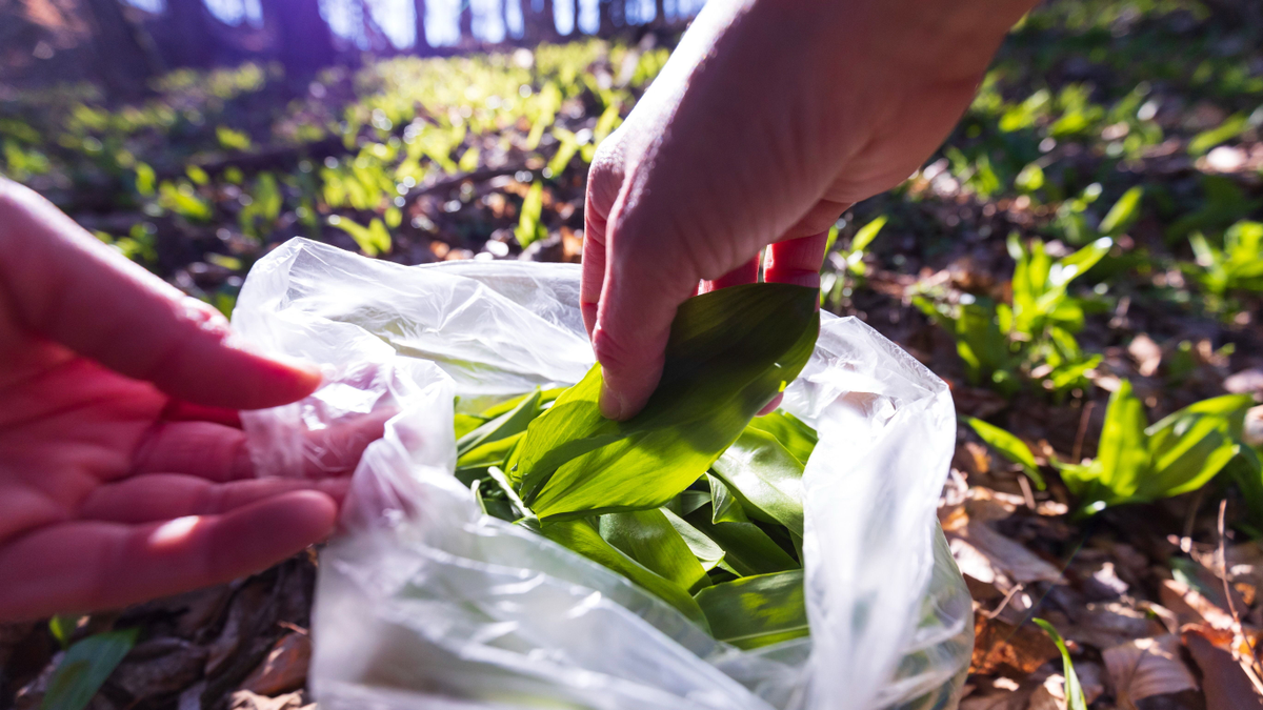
**Along the viewing direction, how far away is the wild garlic leaf located at (677, 412)?**
24.3cm.

**For this image, is the spot at (967, 27) less than 10cm away from the camera?**
No.

**How much distance separates the camera from the spot at (729, 220)?**
19.4cm.

**How far back from the lens is the spot at (496, 608)?**
18.9cm.

**Can you tell how far the spot at (630, 286) is from the camera?**
20.2cm.

**How far is the wild garlic leaf located at (677, 412) located from the spot at (496, 608)?**
9.3cm.

